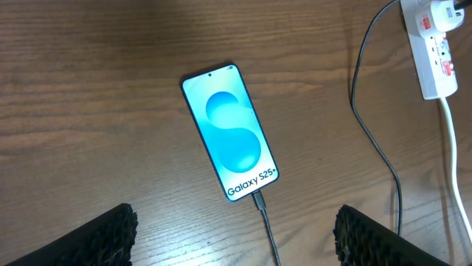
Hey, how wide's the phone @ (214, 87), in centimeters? It's about 7.4 cm across.
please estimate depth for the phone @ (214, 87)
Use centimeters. Its depth is about 28.7 cm.
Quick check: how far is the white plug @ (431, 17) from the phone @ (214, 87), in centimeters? About 34.7 cm, straight-line.
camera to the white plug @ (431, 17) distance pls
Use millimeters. I'd estimate 356 mm.
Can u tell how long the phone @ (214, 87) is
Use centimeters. About 16.0 cm.
